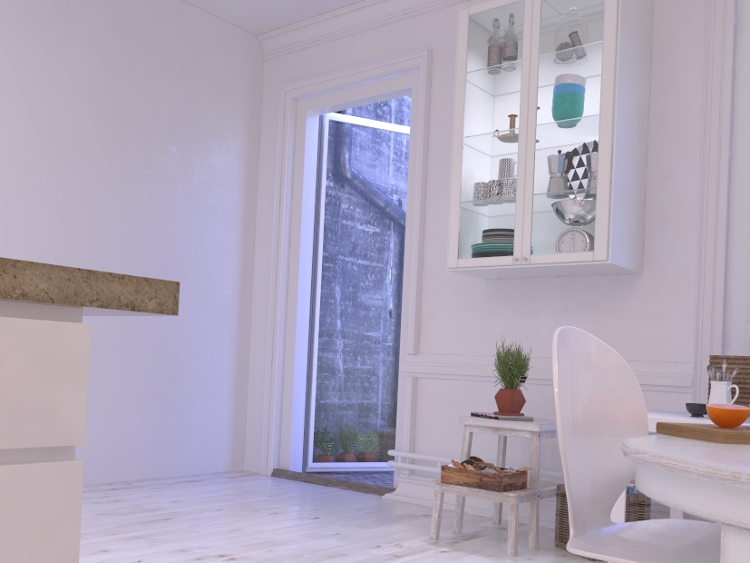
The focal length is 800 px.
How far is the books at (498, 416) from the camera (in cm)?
368.7
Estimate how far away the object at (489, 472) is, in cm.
345.5
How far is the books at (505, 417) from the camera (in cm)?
368.6
